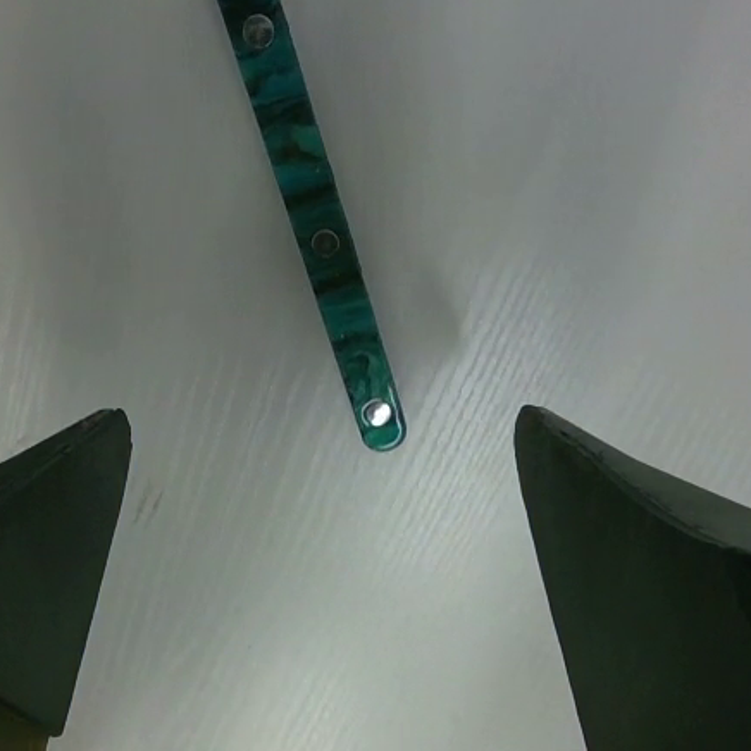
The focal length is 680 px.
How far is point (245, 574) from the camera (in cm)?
19.2
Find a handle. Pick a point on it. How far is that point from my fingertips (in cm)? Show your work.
Where the fingertips would meet: at (319, 425), depth ≈ 14.9 cm
Handle: at (310, 207), depth ≈ 15.2 cm
Forward = object depth - fingertip depth = 15.2 - 14.9 = 0.3 cm
Right of the fingertips ≈ -0.2 cm
Down from the fingertips ≈ -4.9 cm
Straight-line distance = √(forward² + right² + down²) = √(0.3² + (-0.2)² + (-4.9)²) = 4.9 cm
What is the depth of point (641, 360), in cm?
17.6
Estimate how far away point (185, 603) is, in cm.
19.4
